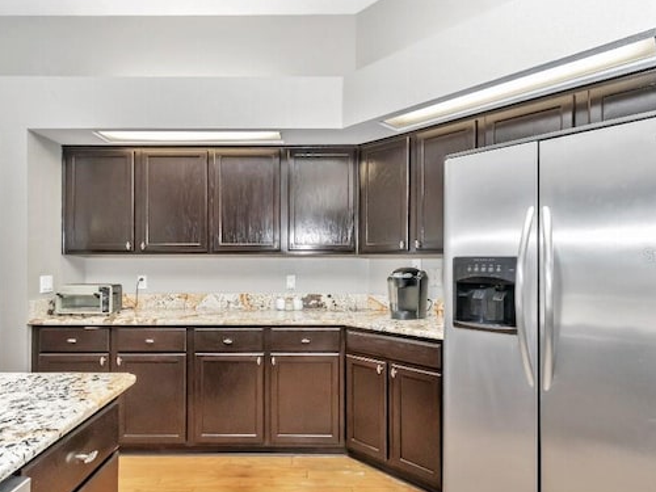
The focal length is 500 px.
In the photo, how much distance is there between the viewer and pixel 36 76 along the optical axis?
10.9 ft

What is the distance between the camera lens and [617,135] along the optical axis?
1883 millimetres

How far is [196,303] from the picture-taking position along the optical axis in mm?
3968

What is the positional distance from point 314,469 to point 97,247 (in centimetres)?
221

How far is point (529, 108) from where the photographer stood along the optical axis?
2.67 m

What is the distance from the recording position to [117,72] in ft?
11.5

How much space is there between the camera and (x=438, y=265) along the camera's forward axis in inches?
142

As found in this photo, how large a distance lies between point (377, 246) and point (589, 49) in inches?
70.9

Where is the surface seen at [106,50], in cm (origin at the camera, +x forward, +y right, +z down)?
(351, -159, -140)

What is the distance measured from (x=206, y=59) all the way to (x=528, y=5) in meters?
2.19

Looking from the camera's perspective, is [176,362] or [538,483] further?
[176,362]

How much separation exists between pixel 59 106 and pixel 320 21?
189 cm

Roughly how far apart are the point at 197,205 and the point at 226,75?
3.16 feet

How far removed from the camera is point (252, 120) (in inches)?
129

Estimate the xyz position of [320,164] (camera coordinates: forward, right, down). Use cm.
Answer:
(371, -6, -60)

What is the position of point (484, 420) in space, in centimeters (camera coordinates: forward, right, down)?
(228, 71, 79)

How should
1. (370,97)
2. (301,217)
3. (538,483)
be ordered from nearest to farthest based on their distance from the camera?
(538,483)
(370,97)
(301,217)

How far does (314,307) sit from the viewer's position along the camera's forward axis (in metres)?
4.00

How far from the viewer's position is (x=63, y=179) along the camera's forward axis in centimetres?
362

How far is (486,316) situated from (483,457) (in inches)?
25.0

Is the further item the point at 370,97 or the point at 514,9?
the point at 370,97

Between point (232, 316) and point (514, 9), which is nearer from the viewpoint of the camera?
point (514, 9)

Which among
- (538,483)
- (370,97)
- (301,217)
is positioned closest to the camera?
(538,483)
